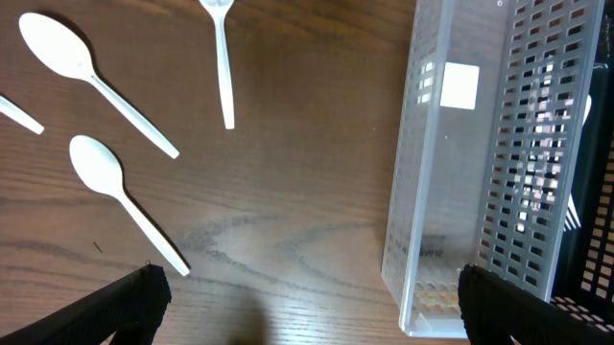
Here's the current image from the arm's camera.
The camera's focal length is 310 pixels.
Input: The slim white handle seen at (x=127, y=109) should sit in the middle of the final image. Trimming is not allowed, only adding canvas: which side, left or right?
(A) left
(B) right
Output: A
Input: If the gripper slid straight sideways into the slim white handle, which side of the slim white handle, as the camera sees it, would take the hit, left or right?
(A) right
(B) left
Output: A
